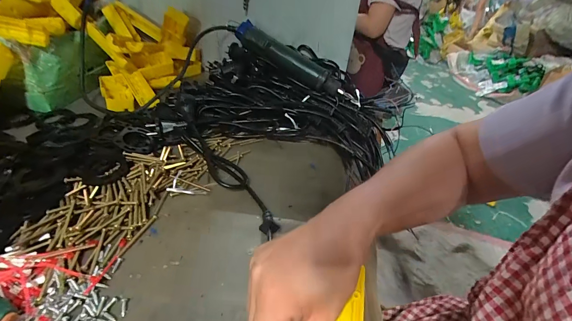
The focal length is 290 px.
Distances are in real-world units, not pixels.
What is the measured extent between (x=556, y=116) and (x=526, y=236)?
0.09 m

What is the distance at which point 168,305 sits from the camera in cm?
25.4

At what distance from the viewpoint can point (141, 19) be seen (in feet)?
1.99

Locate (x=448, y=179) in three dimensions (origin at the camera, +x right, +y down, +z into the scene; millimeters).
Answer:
(154, 18, 277)

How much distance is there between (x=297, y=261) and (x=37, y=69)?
53.3 cm

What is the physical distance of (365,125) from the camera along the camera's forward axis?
524mm

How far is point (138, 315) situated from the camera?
0.25m

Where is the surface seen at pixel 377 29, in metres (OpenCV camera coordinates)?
(0.325, -0.466, 1.045)

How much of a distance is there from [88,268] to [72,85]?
0.39 meters

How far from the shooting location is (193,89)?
0.49m

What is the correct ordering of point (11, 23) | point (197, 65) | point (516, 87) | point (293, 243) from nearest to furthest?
point (293, 243), point (11, 23), point (197, 65), point (516, 87)

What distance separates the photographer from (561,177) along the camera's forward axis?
0.21 metres

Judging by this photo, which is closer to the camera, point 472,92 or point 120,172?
point 120,172

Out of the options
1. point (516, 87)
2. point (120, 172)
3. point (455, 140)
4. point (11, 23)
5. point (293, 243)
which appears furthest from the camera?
point (516, 87)

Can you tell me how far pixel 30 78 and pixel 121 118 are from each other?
6.14 inches

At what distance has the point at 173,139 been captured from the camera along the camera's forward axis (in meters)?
0.44

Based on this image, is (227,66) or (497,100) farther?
(497,100)

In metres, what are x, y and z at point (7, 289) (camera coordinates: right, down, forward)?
(-0.235, 0.110, 0.248)

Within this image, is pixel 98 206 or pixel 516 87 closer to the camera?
pixel 98 206

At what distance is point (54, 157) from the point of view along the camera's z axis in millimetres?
371

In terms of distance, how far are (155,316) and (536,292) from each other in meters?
0.28

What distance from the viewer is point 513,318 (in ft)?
0.70

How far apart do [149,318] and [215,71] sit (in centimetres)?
43.1
